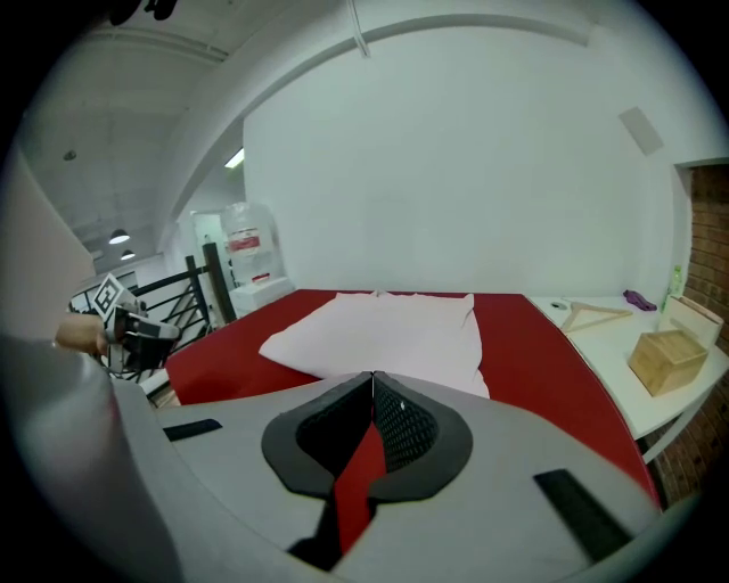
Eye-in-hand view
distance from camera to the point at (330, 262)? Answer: The depth is 878 mm.
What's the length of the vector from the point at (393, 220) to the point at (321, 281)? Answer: I get 511 mm.
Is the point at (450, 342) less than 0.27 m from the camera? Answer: No.
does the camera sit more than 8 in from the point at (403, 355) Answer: Yes.
